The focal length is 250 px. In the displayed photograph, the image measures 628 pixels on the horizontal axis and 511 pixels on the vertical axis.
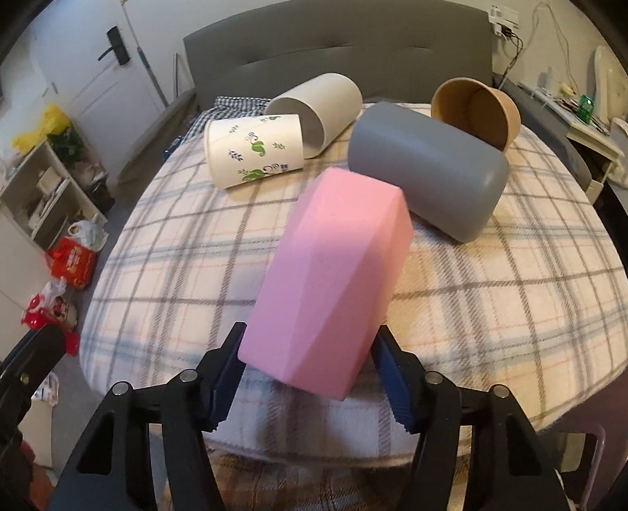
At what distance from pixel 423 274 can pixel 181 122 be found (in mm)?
1007

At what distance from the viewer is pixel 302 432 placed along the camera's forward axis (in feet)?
0.337

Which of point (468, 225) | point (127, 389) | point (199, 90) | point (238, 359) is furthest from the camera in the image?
point (199, 90)

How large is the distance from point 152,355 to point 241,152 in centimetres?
17.1

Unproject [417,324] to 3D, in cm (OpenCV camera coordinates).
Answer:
(5.8, 3.9, 12.7)

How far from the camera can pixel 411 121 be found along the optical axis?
0.443 ft

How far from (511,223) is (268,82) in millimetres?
894

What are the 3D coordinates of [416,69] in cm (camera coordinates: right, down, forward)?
(34.8, -63.7, 60.8)

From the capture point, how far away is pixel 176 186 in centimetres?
25.7

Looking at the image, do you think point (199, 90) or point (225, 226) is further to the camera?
point (199, 90)

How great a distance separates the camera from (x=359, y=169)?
6.46 inches

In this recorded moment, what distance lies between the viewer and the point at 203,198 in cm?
22.9

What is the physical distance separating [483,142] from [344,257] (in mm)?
123

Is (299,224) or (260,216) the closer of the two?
(299,224)

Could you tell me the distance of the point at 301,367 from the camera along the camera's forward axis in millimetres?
80

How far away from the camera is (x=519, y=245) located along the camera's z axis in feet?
0.466

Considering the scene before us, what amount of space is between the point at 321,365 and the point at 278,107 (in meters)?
0.215

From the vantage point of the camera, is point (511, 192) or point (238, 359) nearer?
point (238, 359)

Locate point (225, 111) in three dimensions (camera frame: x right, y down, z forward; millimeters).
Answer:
(-310, -516, 729)

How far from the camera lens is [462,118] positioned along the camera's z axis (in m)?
0.215

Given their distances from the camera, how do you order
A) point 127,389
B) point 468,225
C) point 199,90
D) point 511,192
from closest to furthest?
point 127,389 < point 468,225 < point 511,192 < point 199,90

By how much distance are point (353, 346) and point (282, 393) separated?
0.060 metres

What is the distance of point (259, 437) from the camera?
0.103 m
